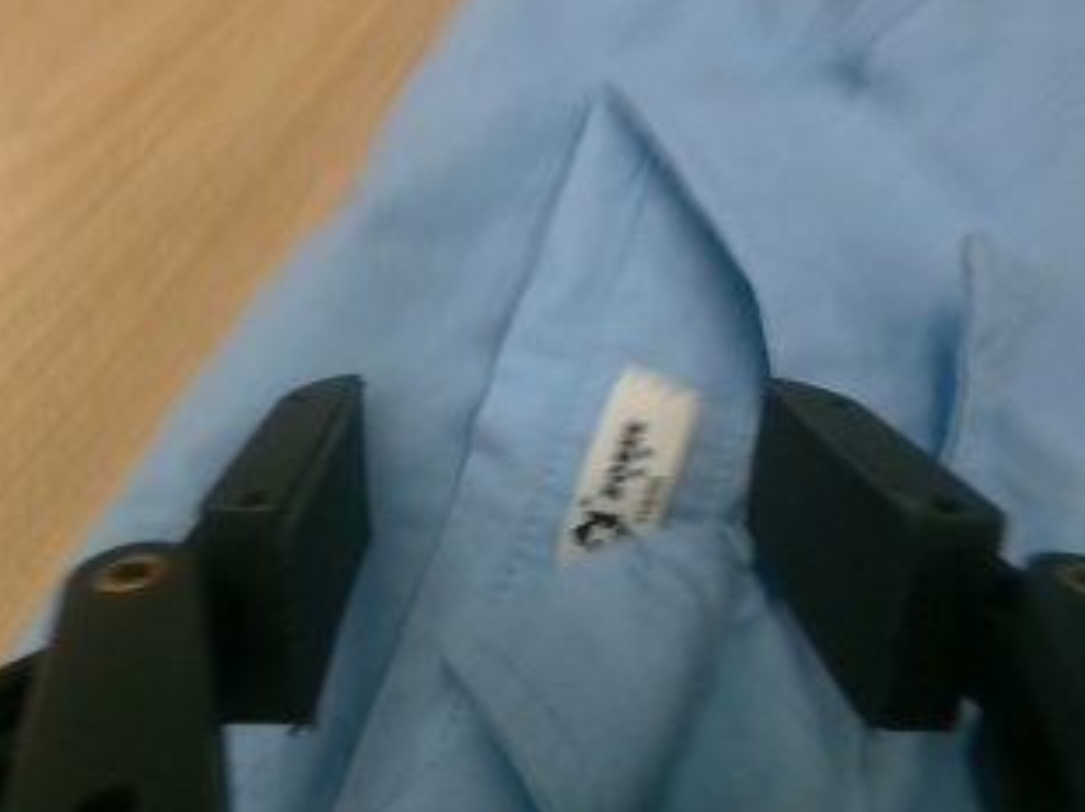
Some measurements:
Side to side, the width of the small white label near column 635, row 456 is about 13 mm.
